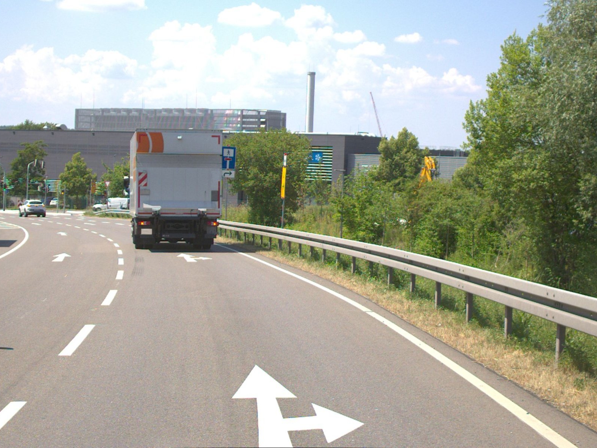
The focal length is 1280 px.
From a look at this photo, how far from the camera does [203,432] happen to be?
27.8 feet

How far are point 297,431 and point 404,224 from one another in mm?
62887

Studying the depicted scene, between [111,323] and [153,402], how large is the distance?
239 inches

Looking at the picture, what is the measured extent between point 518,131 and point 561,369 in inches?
1147

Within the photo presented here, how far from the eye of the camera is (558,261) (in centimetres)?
4568

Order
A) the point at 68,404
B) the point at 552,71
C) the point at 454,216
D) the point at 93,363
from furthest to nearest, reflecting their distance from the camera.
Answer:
1. the point at 454,216
2. the point at 552,71
3. the point at 93,363
4. the point at 68,404

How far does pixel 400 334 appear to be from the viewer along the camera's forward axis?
48.6ft

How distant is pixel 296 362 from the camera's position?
12252mm

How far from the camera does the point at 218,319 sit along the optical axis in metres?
16.4

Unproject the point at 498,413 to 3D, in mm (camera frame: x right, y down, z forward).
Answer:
(1475, 1388, 9453)

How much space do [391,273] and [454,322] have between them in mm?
5853

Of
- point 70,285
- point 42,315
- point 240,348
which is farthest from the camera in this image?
point 70,285

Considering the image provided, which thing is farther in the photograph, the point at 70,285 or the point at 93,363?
the point at 70,285

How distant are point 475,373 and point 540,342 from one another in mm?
1266

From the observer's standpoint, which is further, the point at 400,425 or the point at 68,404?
the point at 68,404

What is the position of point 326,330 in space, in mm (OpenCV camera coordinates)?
(332, 1257, 15215)

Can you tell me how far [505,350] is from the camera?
517 inches

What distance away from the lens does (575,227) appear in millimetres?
45234

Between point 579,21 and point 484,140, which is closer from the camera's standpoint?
point 579,21

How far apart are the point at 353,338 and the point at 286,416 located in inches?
210

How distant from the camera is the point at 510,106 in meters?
40.0

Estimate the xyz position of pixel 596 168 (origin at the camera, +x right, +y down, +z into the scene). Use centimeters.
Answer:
(882, -162, 3802)

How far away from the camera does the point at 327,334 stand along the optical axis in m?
14.6
